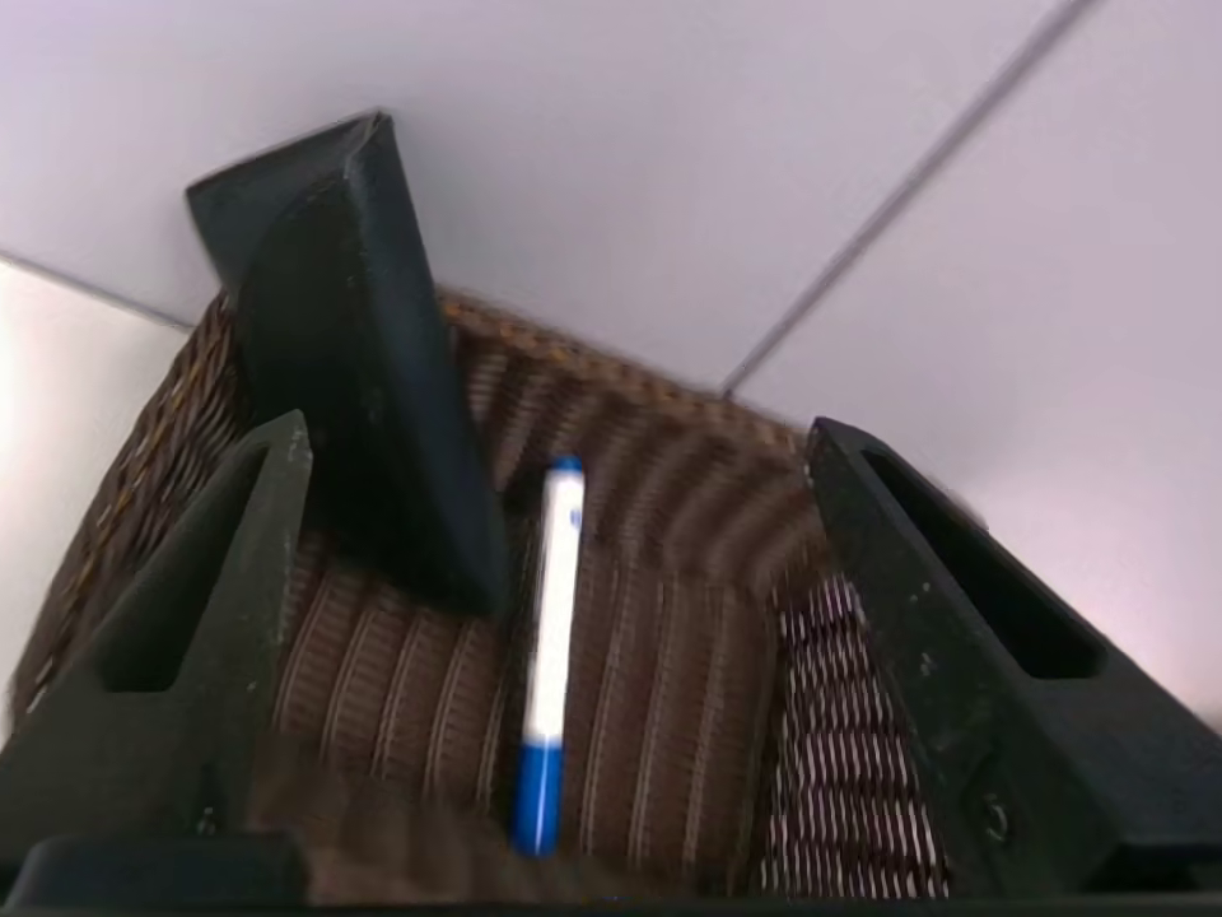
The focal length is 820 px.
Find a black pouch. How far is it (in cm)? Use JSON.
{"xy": [348, 357], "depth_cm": 25.5}
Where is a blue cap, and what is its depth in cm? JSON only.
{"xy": [540, 797], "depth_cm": 31.4}
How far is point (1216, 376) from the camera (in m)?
0.239
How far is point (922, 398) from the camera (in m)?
0.285
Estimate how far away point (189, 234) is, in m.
0.334
